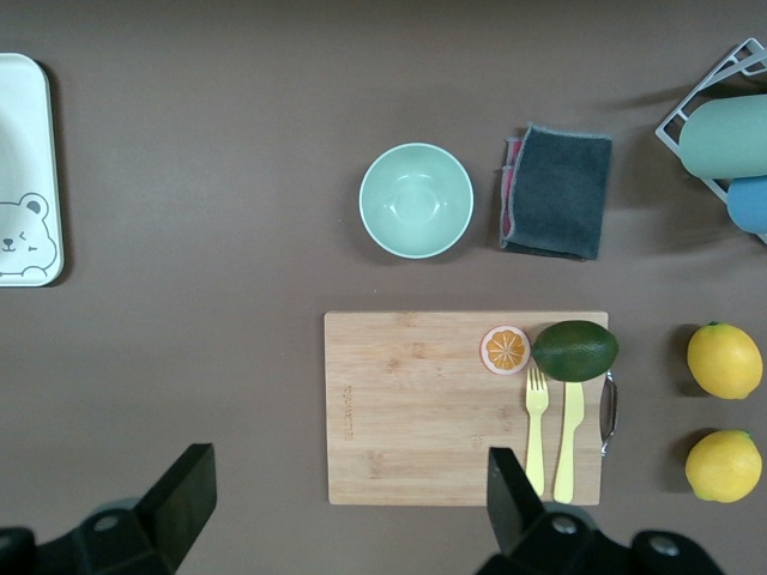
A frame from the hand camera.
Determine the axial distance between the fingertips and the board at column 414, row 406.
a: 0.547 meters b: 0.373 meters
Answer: b
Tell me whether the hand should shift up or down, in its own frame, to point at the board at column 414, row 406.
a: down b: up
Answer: a
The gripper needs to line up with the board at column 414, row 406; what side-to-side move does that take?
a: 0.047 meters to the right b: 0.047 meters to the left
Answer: a
